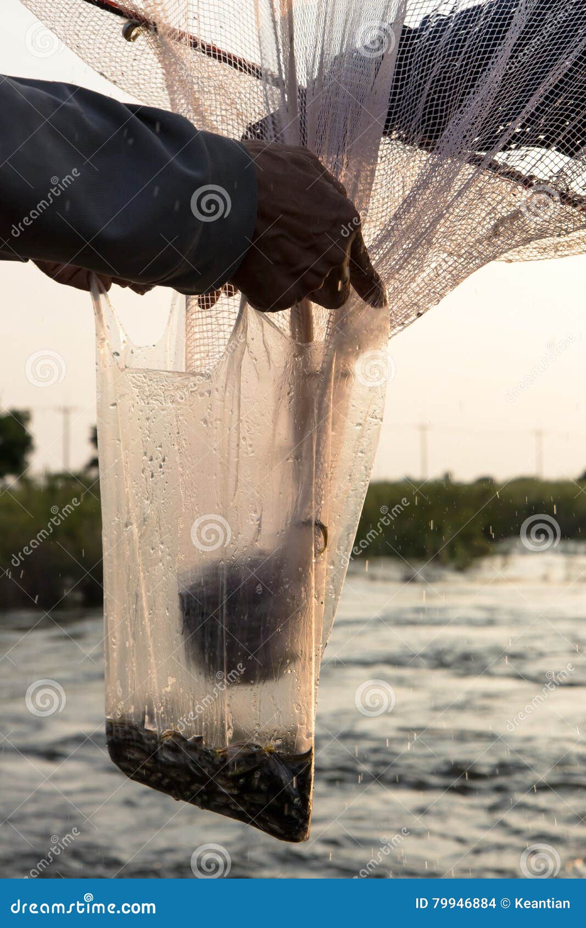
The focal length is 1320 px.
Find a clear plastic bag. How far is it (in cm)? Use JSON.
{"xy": [231, 549], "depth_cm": 88.8}
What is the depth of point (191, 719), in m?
0.89
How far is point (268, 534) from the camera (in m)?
0.90
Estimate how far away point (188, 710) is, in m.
0.89
